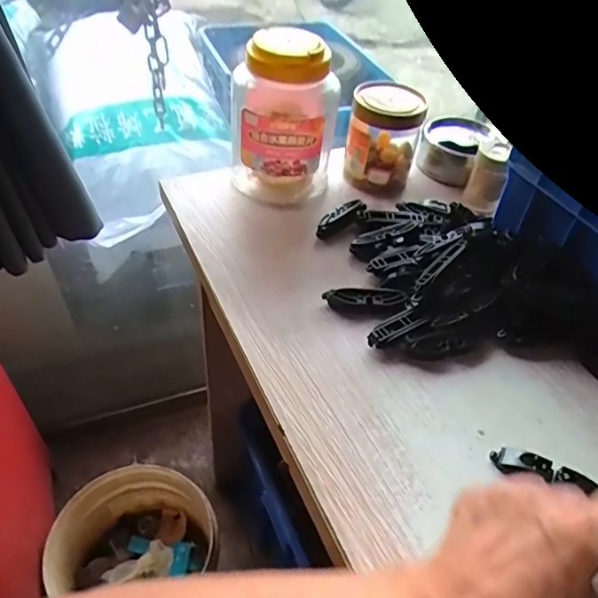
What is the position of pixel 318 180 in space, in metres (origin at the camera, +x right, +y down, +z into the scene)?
(0.023, -0.144, 0.621)

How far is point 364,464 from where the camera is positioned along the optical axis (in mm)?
382

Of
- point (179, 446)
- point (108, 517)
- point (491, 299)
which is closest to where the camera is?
point (491, 299)

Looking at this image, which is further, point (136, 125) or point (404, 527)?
point (136, 125)

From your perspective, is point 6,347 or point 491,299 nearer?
point 491,299

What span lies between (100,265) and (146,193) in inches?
6.96

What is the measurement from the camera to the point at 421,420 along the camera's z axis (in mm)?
413

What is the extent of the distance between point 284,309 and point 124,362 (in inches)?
31.96

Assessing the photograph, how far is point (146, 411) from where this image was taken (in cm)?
117.3

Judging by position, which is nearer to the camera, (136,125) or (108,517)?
(108,517)

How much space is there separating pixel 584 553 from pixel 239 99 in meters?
0.513

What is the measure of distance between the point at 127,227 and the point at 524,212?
79.5 centimetres

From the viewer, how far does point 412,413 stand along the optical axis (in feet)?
1.366

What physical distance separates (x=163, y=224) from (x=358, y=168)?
0.598m

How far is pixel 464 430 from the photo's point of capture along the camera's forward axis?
412mm

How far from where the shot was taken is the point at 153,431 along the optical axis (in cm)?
116.7

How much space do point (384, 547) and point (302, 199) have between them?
0.398m

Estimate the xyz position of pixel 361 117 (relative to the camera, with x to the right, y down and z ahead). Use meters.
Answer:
(0.072, -0.210, 0.588)

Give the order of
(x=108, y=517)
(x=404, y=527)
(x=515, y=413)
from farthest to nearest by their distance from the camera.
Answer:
(x=108, y=517)
(x=515, y=413)
(x=404, y=527)

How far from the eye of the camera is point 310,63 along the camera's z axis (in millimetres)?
503

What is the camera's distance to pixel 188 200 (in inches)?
23.74

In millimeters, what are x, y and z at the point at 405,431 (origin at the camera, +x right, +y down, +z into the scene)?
(84, 105, 405)

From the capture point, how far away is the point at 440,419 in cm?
41.6
